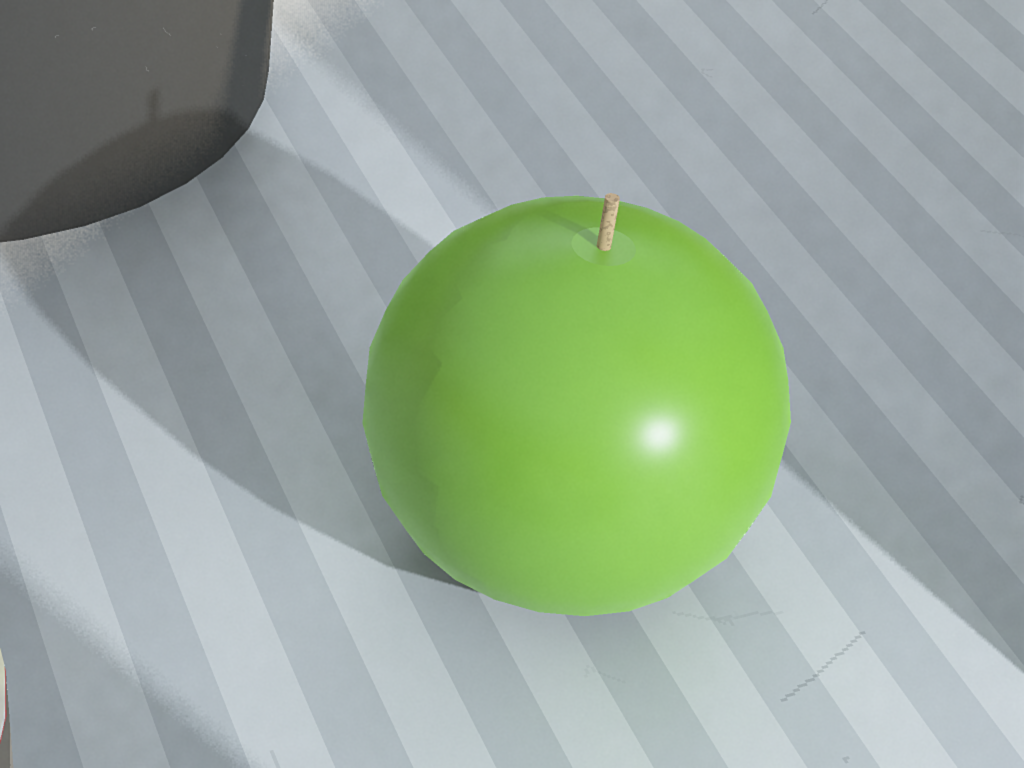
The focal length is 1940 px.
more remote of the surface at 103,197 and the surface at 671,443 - The surface at 103,197.
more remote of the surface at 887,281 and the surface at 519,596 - The surface at 887,281.
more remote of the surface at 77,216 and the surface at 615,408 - The surface at 77,216.
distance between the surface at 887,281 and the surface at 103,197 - 0.183 m.
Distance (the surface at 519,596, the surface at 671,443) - 0.042 m.
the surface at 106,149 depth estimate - 0.431 m.
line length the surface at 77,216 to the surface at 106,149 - 0.018 m.
